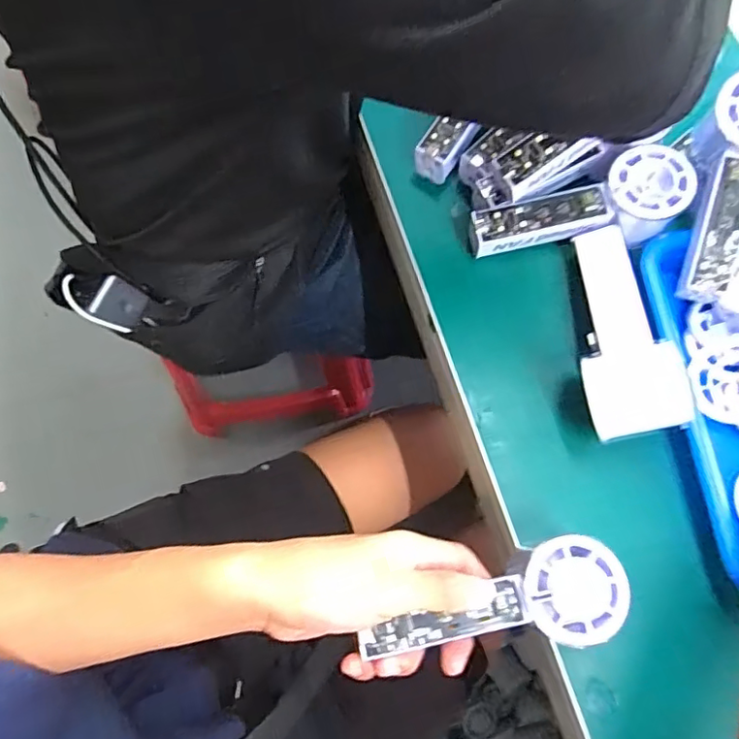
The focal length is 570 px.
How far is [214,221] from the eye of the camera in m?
0.475

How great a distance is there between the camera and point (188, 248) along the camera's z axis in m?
0.496

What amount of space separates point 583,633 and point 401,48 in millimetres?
302

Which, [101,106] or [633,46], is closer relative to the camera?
[633,46]

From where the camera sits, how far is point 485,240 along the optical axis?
1.360 feet

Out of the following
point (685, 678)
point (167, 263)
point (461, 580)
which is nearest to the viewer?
point (461, 580)

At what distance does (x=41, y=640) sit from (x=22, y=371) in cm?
177.4

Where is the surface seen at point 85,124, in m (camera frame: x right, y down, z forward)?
(-0.196, -0.169, 0.393)

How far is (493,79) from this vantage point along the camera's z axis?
236 mm

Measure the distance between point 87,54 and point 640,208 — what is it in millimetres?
362

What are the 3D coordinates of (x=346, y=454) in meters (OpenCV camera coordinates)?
(-0.024, 0.089, 0.596)

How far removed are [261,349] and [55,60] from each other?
32.7cm

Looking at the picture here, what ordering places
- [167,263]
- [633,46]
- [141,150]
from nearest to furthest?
1. [633,46]
2. [141,150]
3. [167,263]

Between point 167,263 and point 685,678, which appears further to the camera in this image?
point 167,263

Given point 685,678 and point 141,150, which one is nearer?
point 685,678

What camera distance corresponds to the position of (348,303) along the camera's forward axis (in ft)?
1.900

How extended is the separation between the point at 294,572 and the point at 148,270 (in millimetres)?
325

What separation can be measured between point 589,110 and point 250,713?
47.0cm

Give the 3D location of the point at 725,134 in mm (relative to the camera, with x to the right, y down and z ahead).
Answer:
(237, -157, 379)

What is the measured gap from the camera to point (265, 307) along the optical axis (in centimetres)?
56.9

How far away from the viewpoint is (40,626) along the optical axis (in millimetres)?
317

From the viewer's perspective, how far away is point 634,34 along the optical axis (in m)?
0.203

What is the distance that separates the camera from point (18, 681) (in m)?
0.317
